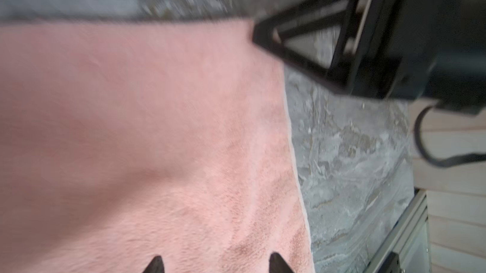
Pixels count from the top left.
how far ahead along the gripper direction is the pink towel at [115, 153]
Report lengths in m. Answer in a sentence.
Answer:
Depth-wise, along the approach, the pink towel at [115, 153] lies in front of the fingers by 0.056 metres.
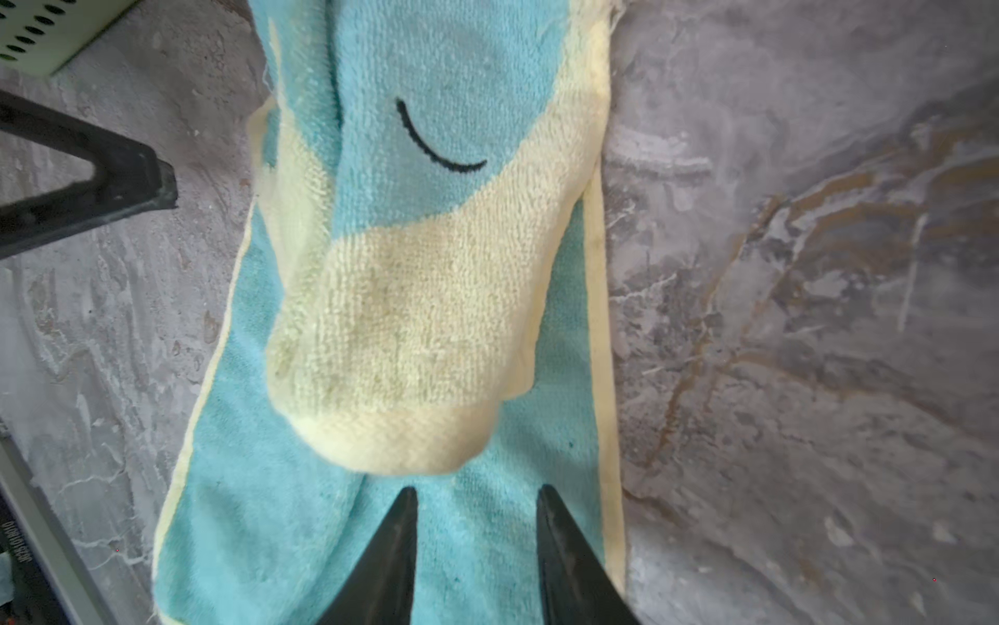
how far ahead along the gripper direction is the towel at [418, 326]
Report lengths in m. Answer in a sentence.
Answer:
Depth-wise, along the approach, the towel at [418, 326] lies in front of the fingers by 0.013 metres.
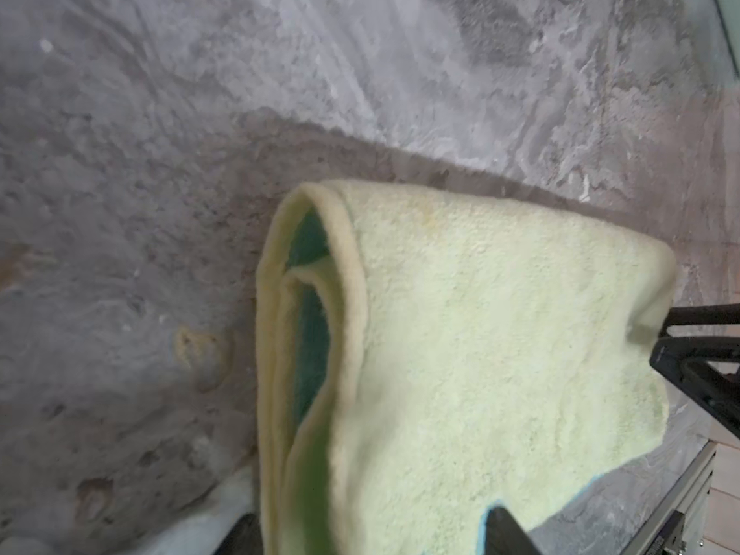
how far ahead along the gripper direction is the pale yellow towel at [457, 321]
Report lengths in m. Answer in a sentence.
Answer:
Depth-wise, along the approach, the pale yellow towel at [457, 321] lies in front of the fingers by 0.055 metres.
